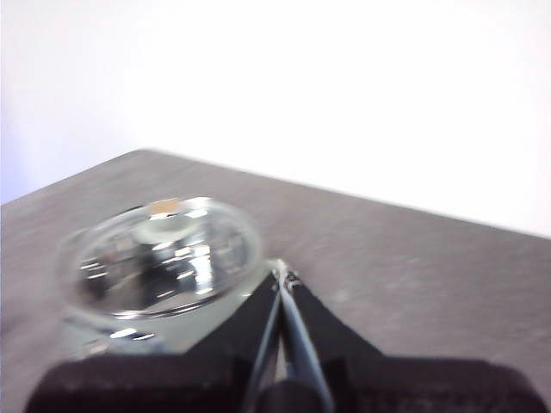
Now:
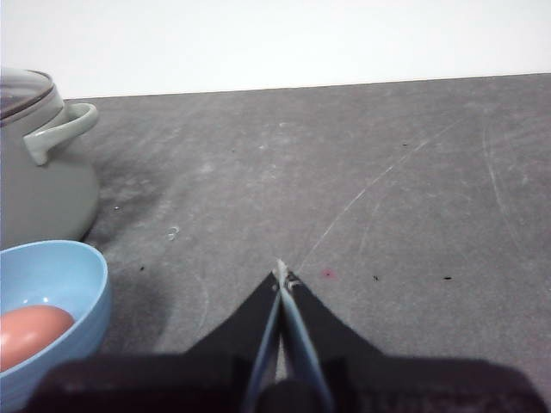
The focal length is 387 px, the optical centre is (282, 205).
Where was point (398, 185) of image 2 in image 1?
hidden
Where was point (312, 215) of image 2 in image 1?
hidden
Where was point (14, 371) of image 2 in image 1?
out of view
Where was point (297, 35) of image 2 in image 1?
[451, 172]
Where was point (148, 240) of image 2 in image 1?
hidden
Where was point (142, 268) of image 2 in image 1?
hidden
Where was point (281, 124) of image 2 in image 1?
[416, 259]
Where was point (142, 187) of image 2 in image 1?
hidden
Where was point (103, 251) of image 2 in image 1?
hidden
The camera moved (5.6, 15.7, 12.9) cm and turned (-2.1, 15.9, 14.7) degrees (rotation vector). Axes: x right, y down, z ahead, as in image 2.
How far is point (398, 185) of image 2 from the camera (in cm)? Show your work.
Match in image 1: hidden, so can't triangulate
Depth ≈ 41.5 cm
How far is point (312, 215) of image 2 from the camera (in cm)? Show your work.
Match in image 1: hidden, so can't triangulate
Depth ≈ 38.2 cm
